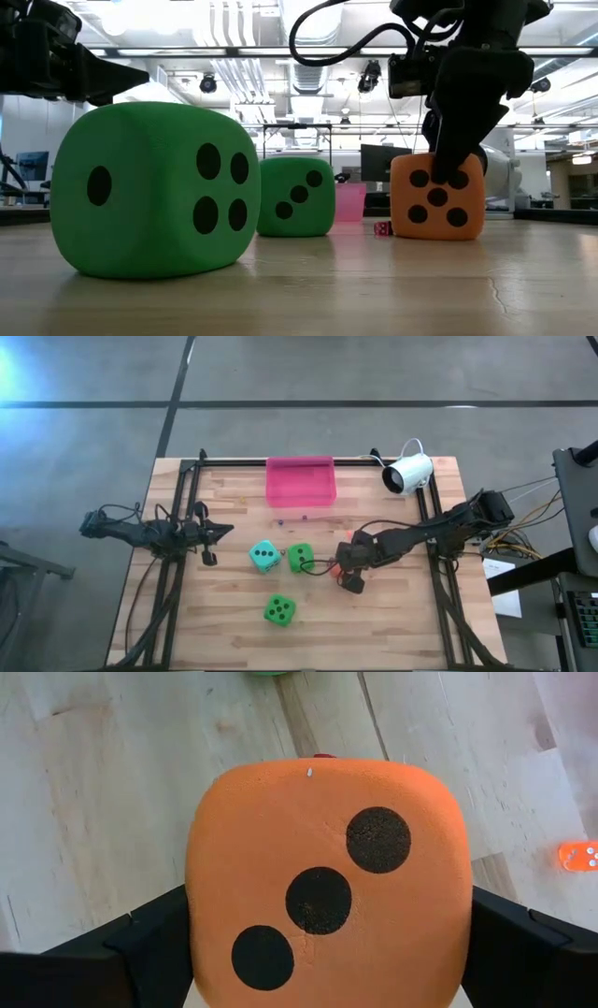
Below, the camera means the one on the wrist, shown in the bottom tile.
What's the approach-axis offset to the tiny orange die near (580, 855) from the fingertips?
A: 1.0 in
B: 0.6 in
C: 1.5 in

C

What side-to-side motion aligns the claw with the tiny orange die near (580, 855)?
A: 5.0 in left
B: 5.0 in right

B

